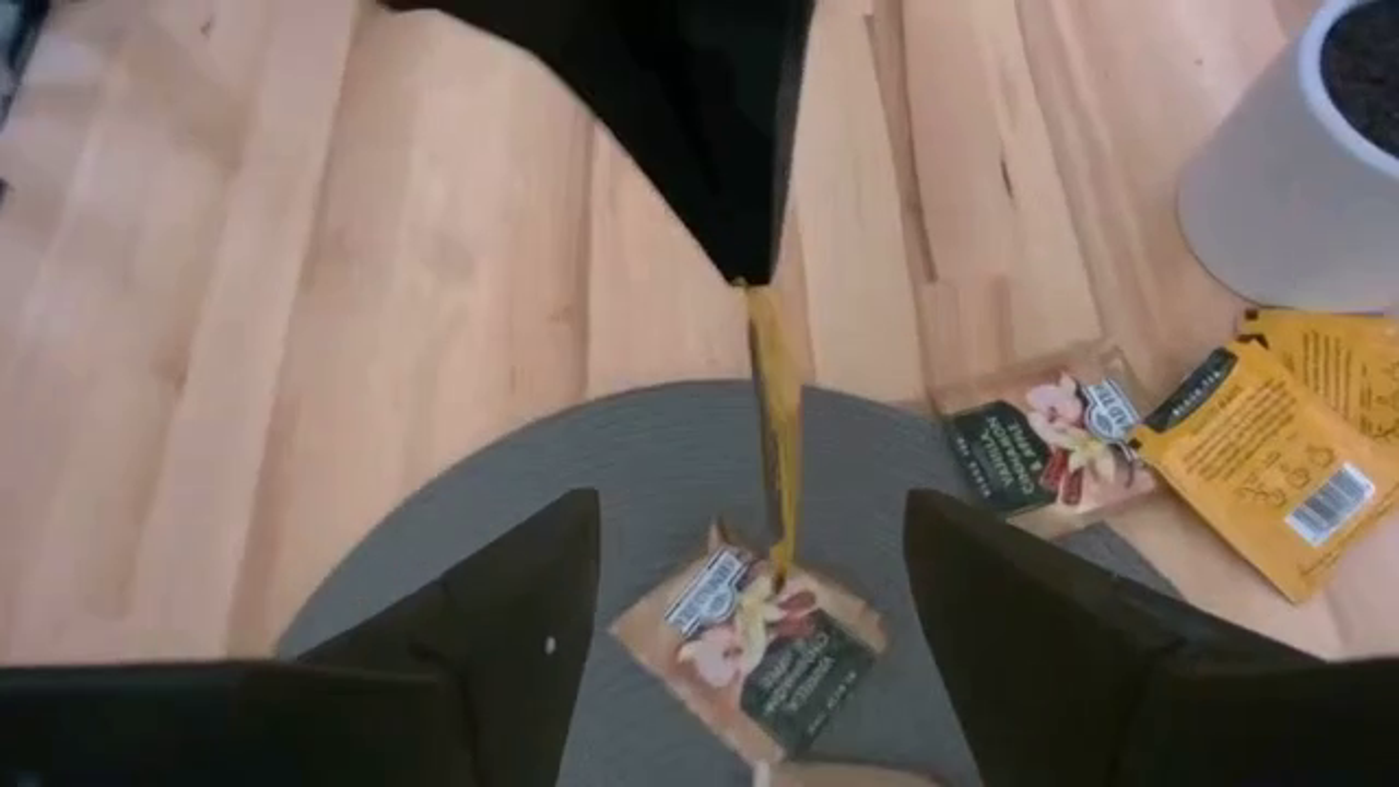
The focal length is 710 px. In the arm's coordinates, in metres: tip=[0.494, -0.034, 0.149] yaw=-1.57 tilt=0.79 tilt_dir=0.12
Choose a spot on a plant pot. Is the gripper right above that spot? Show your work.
Plant pot: pixel (1290, 184)
Spot straight below the gripper: (773, 624)
Error right in the picture ≈ 0.178 m
Error up in the picture ≈ 0.134 m
Picture right, in the arm's axes = (cos(yaw), sin(yaw)) = (cos(-1.57), sin(-1.57)) = (0.001, -1.000)
Picture up, in the arm's axes = (-sin(yaw), cos(yaw)) = (1.000, 0.001)
Move = error right * picture right + error up * picture up = 0.178 * (0.001, -1.000) + 0.134 * (1.000, 0.001) = (0.134, -0.178) m
Goal = tip + move = (0.494, -0.034) + (0.134, -0.178) = (0.628, -0.212) m
Distance to move = sqrt(0.134^2 + (-0.178)^2) = 0.223 m
Lined up (within 0.02 m)? 0.223 >= 0.02, so no
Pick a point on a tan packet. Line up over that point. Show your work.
Tan packet: pixel (759, 654)
Spot straight below the gripper: (773, 624)
Error right in the picture ≈ -0.005 m
Error up in the picture ≈ -0.009 m
Picture right, in the arm's axes = (cos(yaw), sin(yaw)) = (cos(-1.57), sin(-1.57)) = (0.001, -1.000)
Picture up, in the arm's axes = (-sin(yaw), cos(yaw)) = (1.000, 0.001)
Move = error right * picture right + error up * picture up = -0.005 * (0.001, -1.000) + (-0.009) * (1.000, 0.001) = (-0.009, 0.005) m
Goal = tip + move = (0.494, -0.034) + (-0.009, 0.005) = (0.485, -0.029) m
Distance to move = sqrt((-0.009)^2 + 0.005^2) = 0.010 m
Lined up before the move (within 0.02 m)? 0.010 < 0.02, so yes
